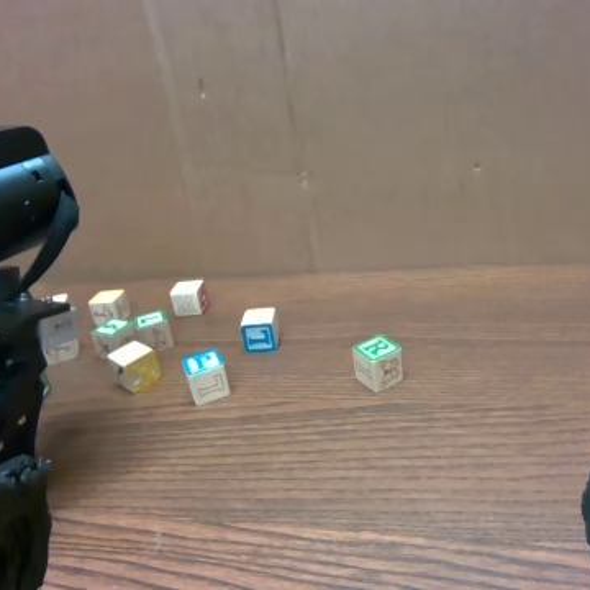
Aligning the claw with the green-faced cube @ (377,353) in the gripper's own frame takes 3.4 centimeters to the right and 14.5 centimeters down.
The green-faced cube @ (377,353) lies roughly 32.4 centimeters from the fingertips.
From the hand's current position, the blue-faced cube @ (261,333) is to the left.
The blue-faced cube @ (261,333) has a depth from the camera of 49.0 centimeters.
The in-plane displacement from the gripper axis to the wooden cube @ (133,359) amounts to 17.2 centimeters to the left and 17.0 centimeters down.
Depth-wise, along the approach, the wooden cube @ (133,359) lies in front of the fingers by 31.7 centimeters.
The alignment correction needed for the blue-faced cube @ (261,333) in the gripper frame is 6.7 centimeters to the left and 16.6 centimeters down.
